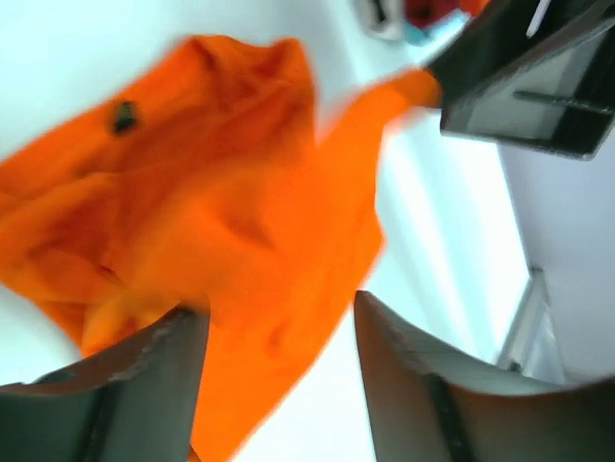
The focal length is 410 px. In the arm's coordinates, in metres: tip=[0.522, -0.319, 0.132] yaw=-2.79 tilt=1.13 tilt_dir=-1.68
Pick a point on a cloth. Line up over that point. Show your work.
Cloth: pixel (65, 228)
Going straight down, the gripper lands at: (185, 287)
Gap right in the picture ~ -0.047 m
Gap up in the picture ~ 0.028 m
Picture right, in the arm's axes = (cos(yaw), sin(yaw)) = (cos(-2.79), sin(-2.79)) = (-0.939, -0.344)
Picture up, in the arm's axes = (-sin(yaw), cos(yaw)) = (0.344, -0.939)
Move = gap right * picture right + gap up * picture up = -0.047 * (-0.939, -0.344) + 0.028 * (0.344, -0.939) = (0.054, -0.010) m
Target = tip + move = (0.522, -0.319) + (0.054, -0.010) = (0.576, -0.329) m
Distance to move = sqrt(0.054**2 + (-0.010)**2) = 0.055 m
Lined up to begin with (within 0.02 m)? 0.055 >= 0.02, so no
